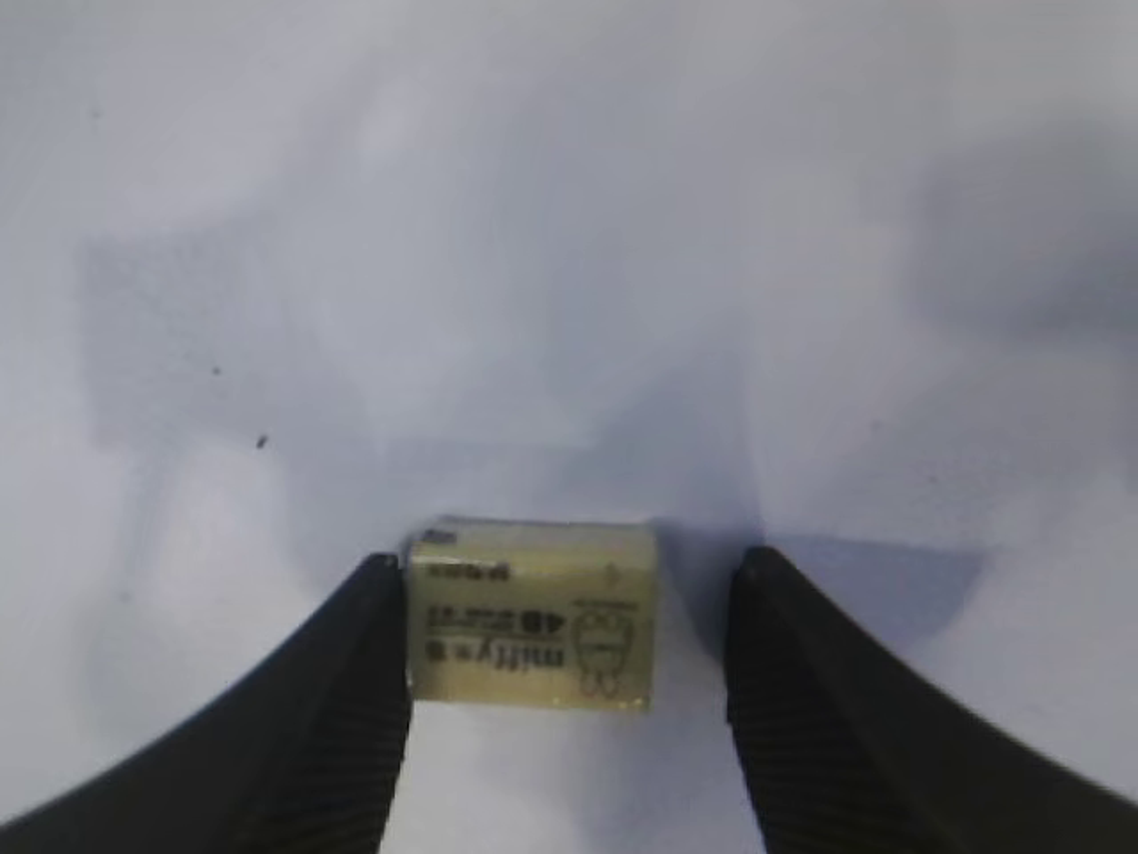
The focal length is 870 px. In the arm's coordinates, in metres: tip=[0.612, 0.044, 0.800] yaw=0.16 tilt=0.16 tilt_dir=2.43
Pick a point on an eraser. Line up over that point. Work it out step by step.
Eraser: at (528, 637)
Spot straight below the gripper: (563, 576)
Offset right in the picture ≈ -0.004 m
Offset up in the picture ≈ -0.003 m
Picture right, in the arm's axes = (cos(yaw), sin(yaw)) = (cos(0.16), sin(0.16)) = (0.987, 0.159)
Picture up, in the arm's axes = (-sin(yaw), cos(yaw)) = (-0.159, 0.987)
Move = offset right · picture right + offset up · picture up = -0.004 · (0.987, 0.159) + (-0.003) · (-0.159, 0.987) = (-0.003, -0.004) m
Target = tip + move = (0.612, 0.044) + (-0.003, -0.004) = (0.609, 0.040) m
Length of the move = √((-0.003)² + (-0.004)²) = 0.005 m
Already lined up (within 0.02 m)? 0.005 < 0.02, so yes
